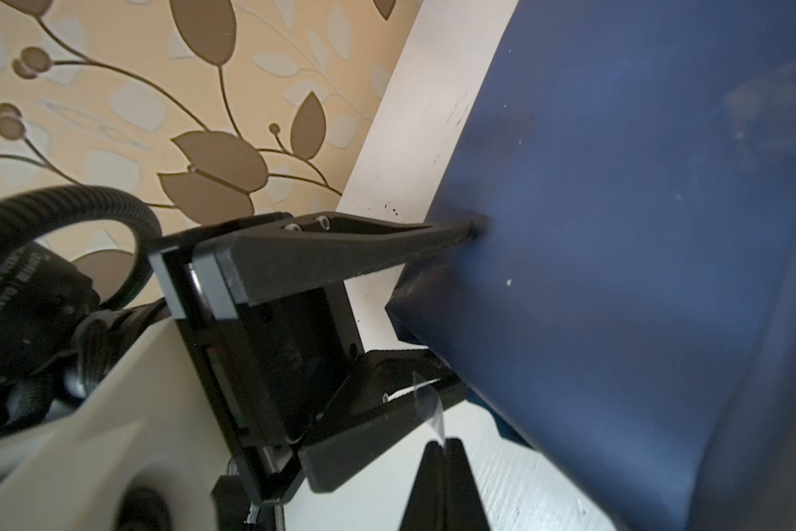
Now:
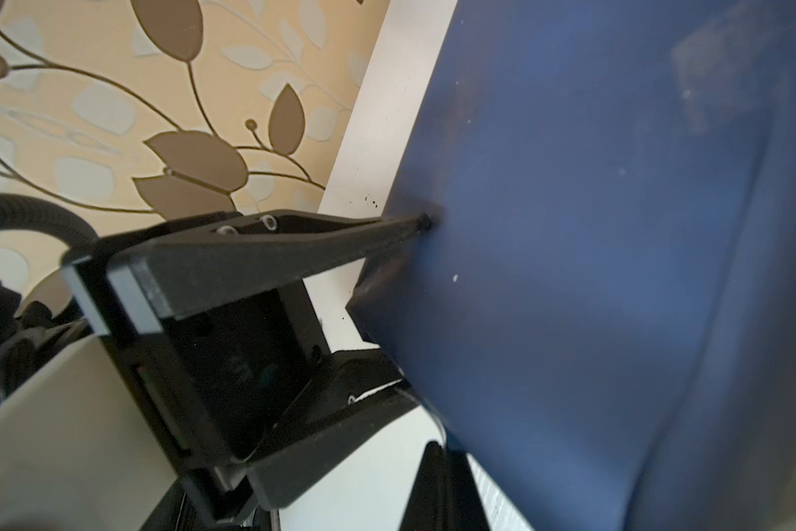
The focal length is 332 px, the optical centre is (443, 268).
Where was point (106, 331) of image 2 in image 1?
[182, 314]
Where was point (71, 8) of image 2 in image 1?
[115, 10]
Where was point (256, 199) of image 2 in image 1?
[274, 201]
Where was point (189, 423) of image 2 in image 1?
[248, 402]
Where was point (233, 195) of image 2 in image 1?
[253, 195]
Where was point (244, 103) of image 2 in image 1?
[269, 107]
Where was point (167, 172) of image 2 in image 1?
[191, 170]
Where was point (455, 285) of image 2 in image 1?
[509, 288]
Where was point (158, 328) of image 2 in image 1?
[233, 312]
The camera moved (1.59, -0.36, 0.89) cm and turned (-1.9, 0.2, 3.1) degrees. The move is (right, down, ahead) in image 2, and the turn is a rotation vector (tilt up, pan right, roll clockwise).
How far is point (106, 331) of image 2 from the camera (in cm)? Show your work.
Same point in image 1: (182, 314)
Lens distortion: small
Without the rotation = (182, 314) rotated by (1.9, -0.2, -3.1) degrees = (184, 317)
Disparity in x = 184 − 106 = 78 px
Pixels from centre = 184 − 443 = -259 px
Depth = (focal length × move right − pixels from centre × move ahead) / disparity = (332 × 1.59 − (-259) × 0.89) / 78 = (527.88 − (-230.51)) / 78 = 758.39 / 78 = 9.7 cm
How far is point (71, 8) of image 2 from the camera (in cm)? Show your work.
Same point in image 1: (115, 10)
Lens distortion: small, but non-square pixels can throw off triangulation
Estimated depth ≈ 43.5 cm
